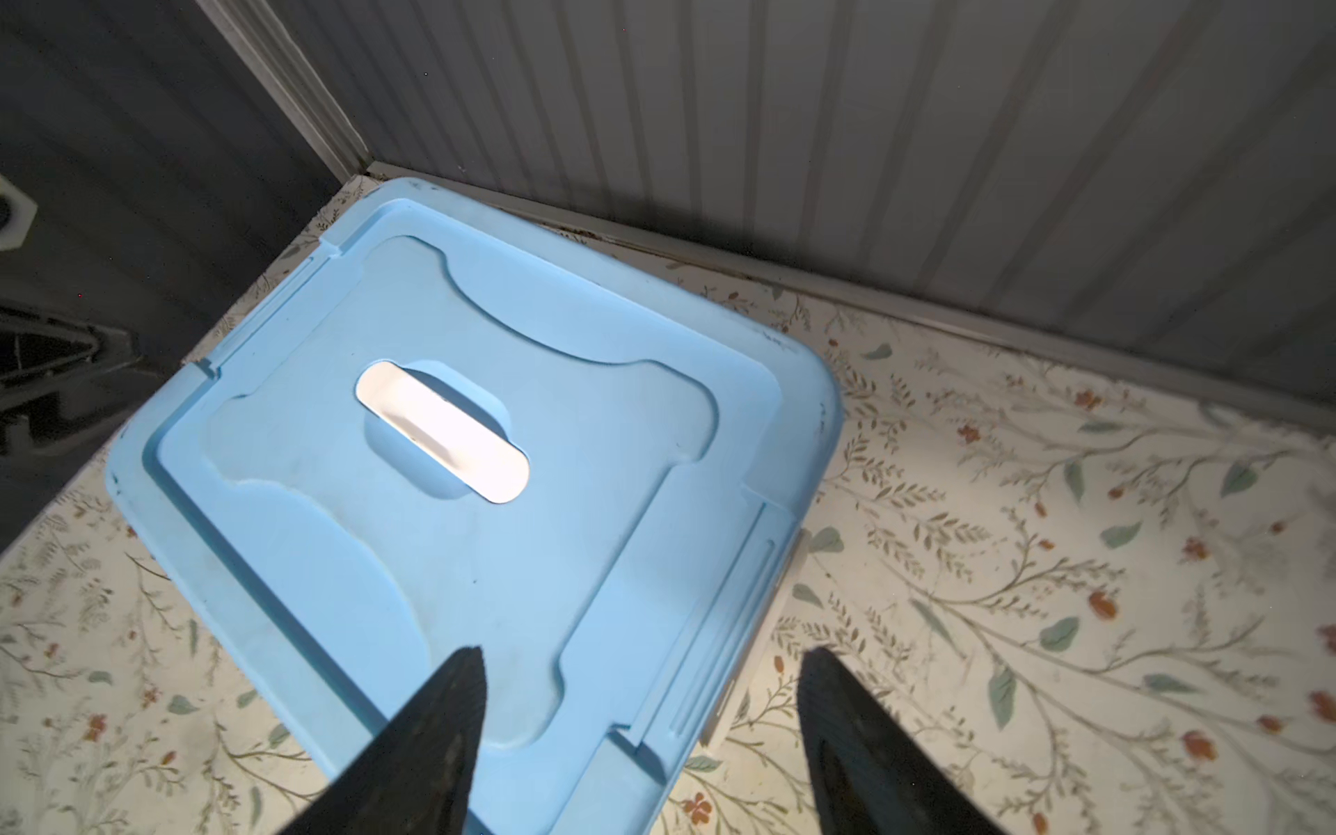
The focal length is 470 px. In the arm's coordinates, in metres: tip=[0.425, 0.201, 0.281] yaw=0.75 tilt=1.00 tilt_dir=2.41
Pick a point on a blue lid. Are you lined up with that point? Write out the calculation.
Blue lid: pixel (340, 554)
Spot straight below the gripper: (674, 683)
Error right in the picture ≈ -0.150 m
Error up in the picture ≈ 0.050 m
Picture right, in the arm's axes = (cos(yaw), sin(yaw)) = (cos(0.75), sin(0.75)) = (0.732, 0.682)
Picture up, in the arm's axes = (-sin(yaw), cos(yaw)) = (-0.682, 0.732)
Move = error right · picture right + error up · picture up = -0.150 · (0.732, 0.682) + 0.050 · (-0.682, 0.732) = (-0.144, -0.066) m
New position = tip + move = (0.425, 0.201) + (-0.144, -0.066) = (0.281, 0.135) m
Distance to move = √((-0.144)² + (-0.066)²) = 0.158 m
Lined up (within 0.02 m)? 0.158 ≥ 0.02, so no
